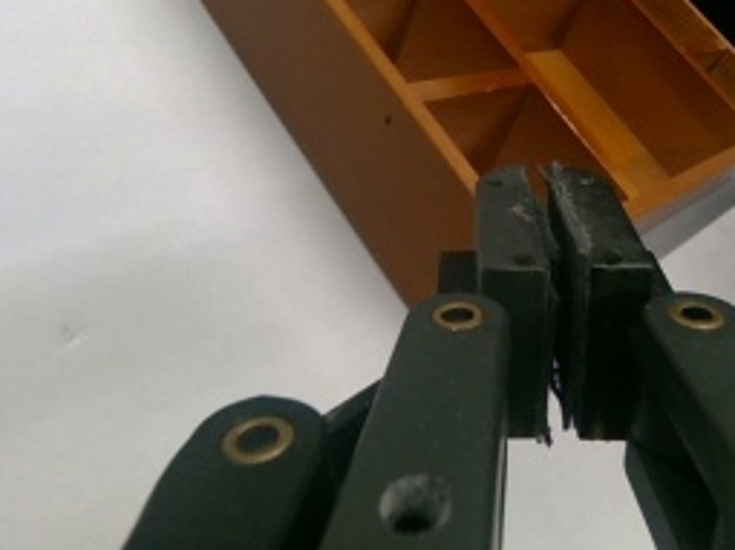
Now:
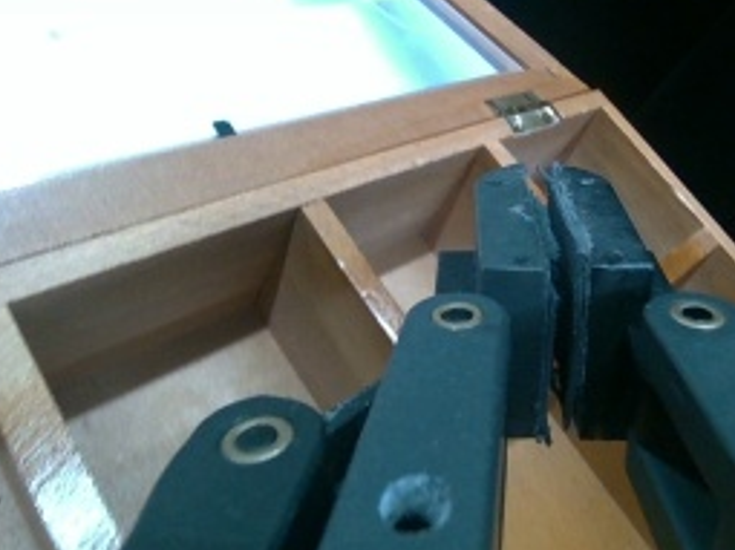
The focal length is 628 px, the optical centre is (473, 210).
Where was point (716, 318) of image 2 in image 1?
on the gripper
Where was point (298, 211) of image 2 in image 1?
out of view
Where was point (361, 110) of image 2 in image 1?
out of view
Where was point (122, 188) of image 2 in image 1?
out of view
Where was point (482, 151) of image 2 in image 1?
out of view
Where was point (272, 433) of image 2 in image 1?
on the gripper
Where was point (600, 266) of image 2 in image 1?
on the gripper
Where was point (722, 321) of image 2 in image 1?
on the gripper
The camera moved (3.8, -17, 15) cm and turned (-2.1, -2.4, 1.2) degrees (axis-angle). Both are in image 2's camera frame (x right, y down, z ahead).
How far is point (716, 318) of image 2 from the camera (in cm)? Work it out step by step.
Match in image 1: it moves with the camera, so can't triangulate
Estimated depth ≈ 7.3 cm
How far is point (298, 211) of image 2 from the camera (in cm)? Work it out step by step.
Match in image 1: out of view, so can't triangulate
Estimated depth ≈ 14.3 cm
